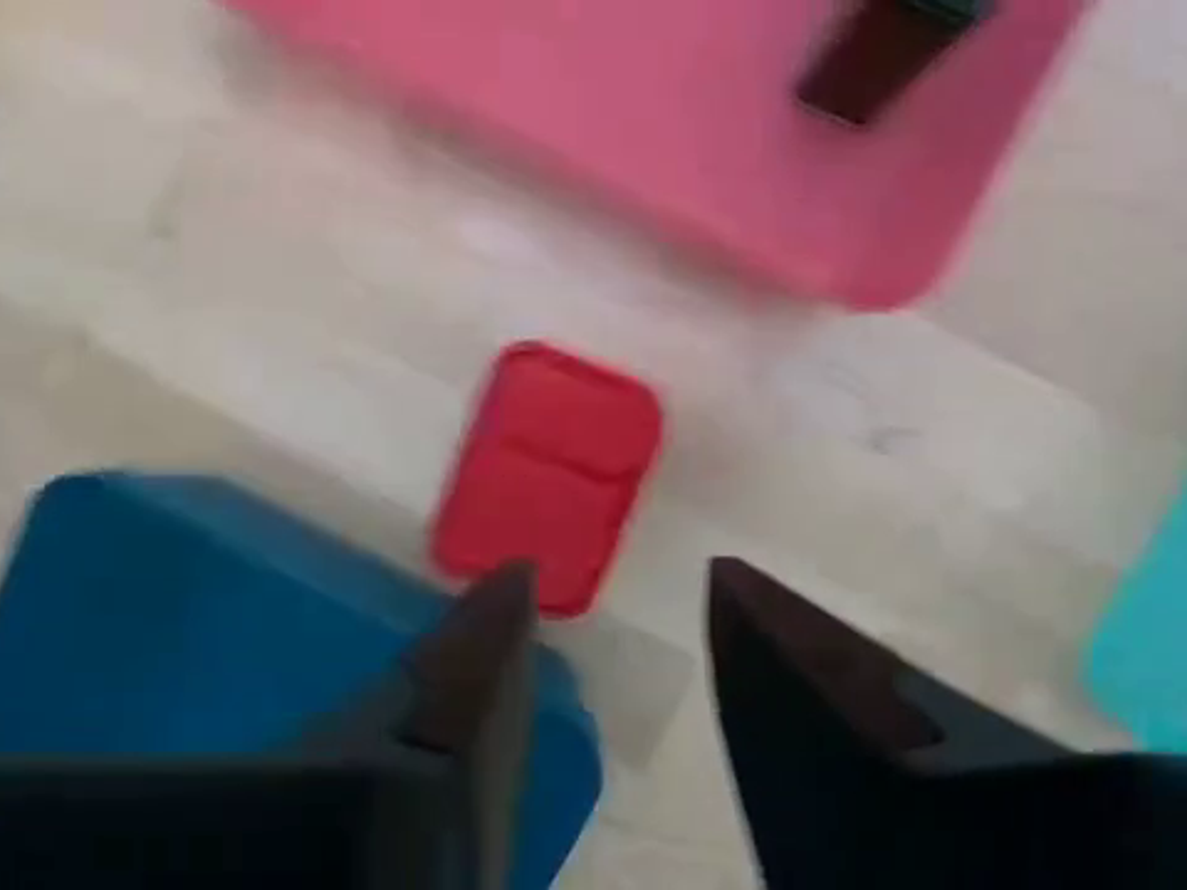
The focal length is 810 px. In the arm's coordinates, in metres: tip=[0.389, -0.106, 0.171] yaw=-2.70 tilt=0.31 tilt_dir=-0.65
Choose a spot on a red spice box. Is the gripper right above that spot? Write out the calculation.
Red spice box: at (545, 475)
Going straight down, the gripper lands at: (642, 488)
Gap right in the picture: about -0.024 m
Gap up in the picture: about 0.004 m
Picture right, in the arm's axes = (cos(yaw), sin(yaw)) = (cos(-2.70), sin(-2.70)) = (-0.904, -0.427)
Picture up, in the arm's axes = (-sin(yaw), cos(yaw)) = (0.427, -0.904)
Move = gap right * picture right + gap up * picture up = -0.024 * (-0.904, -0.427) + 0.004 * (0.427, -0.904) = (0.023, 0.007) m
New position = tip + move = (0.389, -0.106) + (0.023, 0.007) = (0.412, -0.099) m
Distance to move = sqrt(0.023^2 + 0.007^2) = 0.024 m
Lined up (within 0.02 m)? 0.024 >= 0.02, so no
